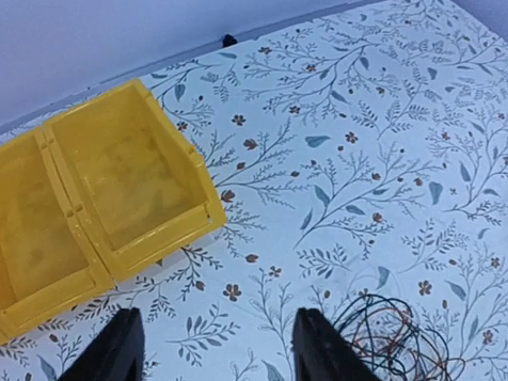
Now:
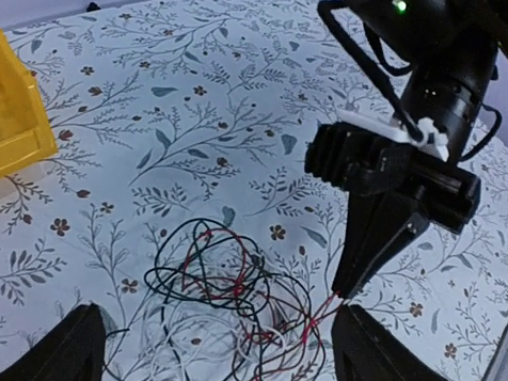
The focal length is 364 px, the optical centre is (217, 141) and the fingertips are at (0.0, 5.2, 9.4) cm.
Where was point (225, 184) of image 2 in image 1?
[381, 241]
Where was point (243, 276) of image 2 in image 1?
[395, 333]
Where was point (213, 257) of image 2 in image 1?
[370, 316]
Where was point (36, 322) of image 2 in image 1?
out of view
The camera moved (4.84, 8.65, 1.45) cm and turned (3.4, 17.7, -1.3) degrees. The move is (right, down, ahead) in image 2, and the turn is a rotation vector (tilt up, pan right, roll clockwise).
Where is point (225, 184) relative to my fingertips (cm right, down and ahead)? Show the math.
Match in image 1: (381, 241)
Lens distortion: too large to triangulate
Depth ≈ 36.0 cm
Right of the camera = (x - centre x) · depth / focal length = (225 - 217) · 36.0 / 364 = 0.8 cm
Down from the camera = (y - centre y) · depth / focal length = (184 - 141) · 36.0 / 364 = 4.3 cm
Offset = (right, down, depth) - fingertips = (0.8, 4.3, 36.0) - (0.0, 5.2, 9.4) = (0.8, -0.9, 26.6) cm
Between the fingers? no
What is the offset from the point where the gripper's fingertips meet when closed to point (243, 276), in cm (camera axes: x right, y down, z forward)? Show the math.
Match in image 1: (395, 333)
Lens distortion: too large to triangulate
Depth ≈ 29.8 cm
Right of the camera ≈ 2.2 cm
Down from the camera ≈ 11.7 cm
Offset = (right, down, depth) - fingertips = (2.2, 11.7, 29.8) - (0.0, 5.2, 9.4) = (2.2, 6.5, 20.4) cm
Between the fingers? no
